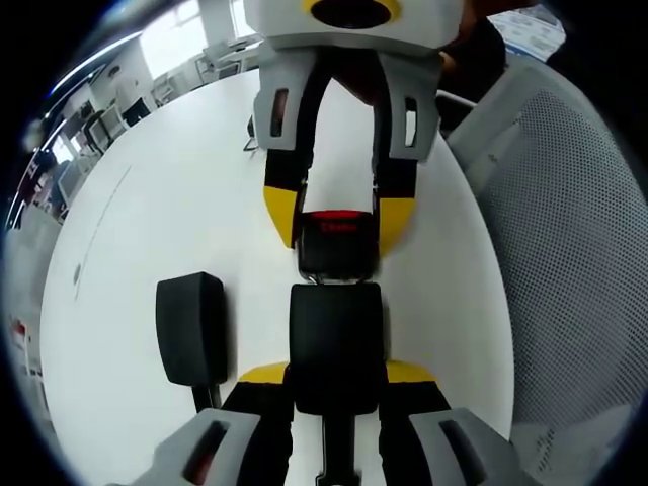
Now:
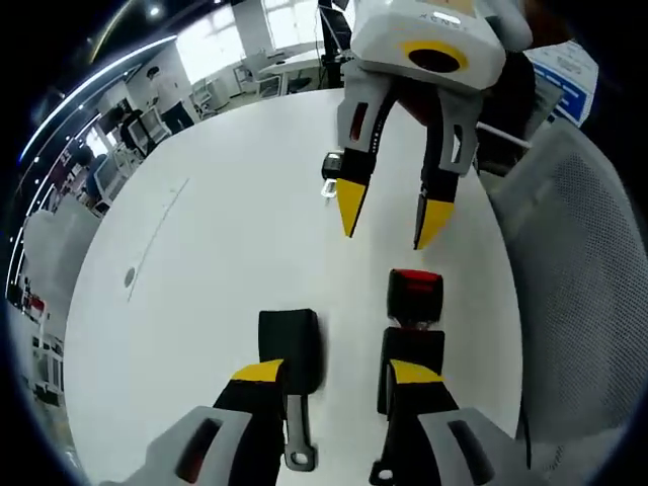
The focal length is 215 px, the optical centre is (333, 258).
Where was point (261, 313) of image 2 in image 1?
[159, 283]
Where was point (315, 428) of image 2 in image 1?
hidden
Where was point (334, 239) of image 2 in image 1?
[251, 195]
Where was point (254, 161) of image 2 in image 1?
[189, 136]
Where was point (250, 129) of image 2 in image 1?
[193, 109]
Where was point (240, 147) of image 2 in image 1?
[180, 126]
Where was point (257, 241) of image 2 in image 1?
[177, 210]
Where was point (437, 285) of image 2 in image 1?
[366, 224]
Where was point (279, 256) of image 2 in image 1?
[194, 222]
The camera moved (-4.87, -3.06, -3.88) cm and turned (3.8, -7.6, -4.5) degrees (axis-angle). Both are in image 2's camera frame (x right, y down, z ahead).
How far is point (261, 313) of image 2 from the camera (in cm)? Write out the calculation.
Same point in image 1: (159, 283)
Lens distortion: too large to triangulate
Estimated depth: about 17.3 cm
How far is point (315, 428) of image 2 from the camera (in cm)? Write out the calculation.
Same point in image 1: hidden, so can't triangulate
Estimated depth: about 14.4 cm
